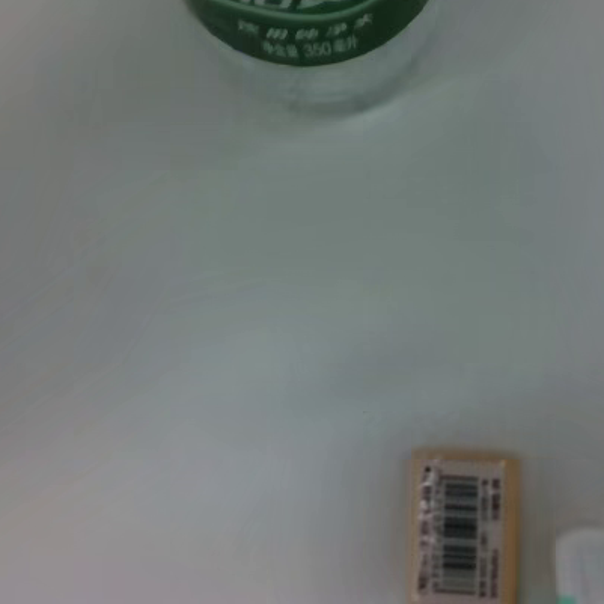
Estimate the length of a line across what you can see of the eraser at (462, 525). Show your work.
Actual span ≈ 2.1 cm
Edge pixels: (410, 525), (518, 525)
Apparent span = 518 - 410 = 108 px
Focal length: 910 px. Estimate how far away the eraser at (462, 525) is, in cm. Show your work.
Distance from the camera = focal length · actual span / apparent span = 910 · 2.1 / 108 = 17.7 cm
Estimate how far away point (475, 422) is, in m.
0.20
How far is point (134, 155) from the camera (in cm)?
21.7
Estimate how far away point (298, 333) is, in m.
0.20
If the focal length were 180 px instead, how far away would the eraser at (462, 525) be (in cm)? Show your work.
Distance from the camera = focal length · actual span / apparent span = 180 · 2.1 / 108 = 3.5 cm
